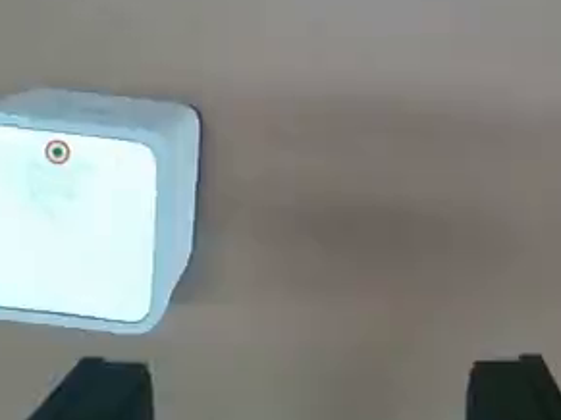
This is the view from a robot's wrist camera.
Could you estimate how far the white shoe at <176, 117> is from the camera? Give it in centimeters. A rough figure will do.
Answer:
Not visible
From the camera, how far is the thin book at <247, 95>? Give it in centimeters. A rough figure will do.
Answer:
Can't see any thin book
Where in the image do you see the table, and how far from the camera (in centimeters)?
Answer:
<550, 130>, 58 cm
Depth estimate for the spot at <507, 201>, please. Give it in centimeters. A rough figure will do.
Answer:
60
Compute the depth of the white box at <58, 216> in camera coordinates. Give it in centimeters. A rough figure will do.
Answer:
52
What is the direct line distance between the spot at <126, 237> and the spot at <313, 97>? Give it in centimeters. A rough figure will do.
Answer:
18
